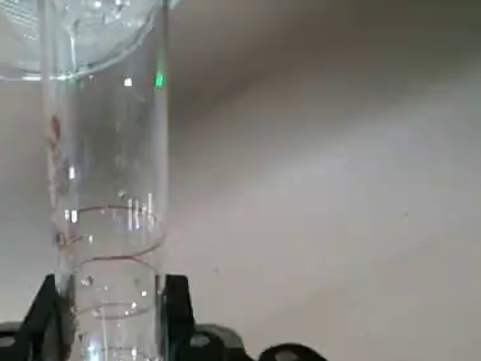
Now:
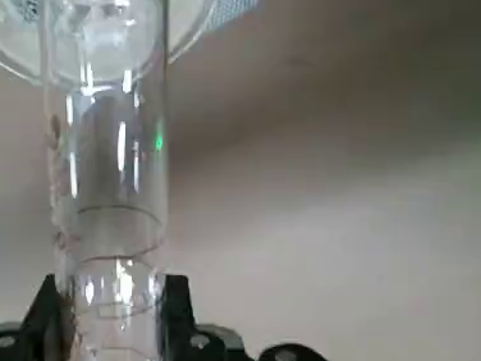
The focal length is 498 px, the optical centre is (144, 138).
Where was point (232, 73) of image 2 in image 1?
[235, 17]
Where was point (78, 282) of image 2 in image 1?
moved
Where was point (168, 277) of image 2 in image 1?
on the gripper
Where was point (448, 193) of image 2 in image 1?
[476, 122]
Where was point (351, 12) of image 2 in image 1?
out of view
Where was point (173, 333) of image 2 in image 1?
on the gripper
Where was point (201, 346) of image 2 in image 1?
on the gripper
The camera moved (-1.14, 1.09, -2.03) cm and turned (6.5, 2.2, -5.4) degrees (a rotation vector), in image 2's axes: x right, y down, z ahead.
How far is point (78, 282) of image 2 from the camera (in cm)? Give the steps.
Match in image 1: it moved, so can't triangulate
Depth: about 13.0 cm
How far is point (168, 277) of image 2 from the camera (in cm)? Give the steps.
Match in image 1: it moves with the camera, so can't triangulate
Depth: about 14.5 cm
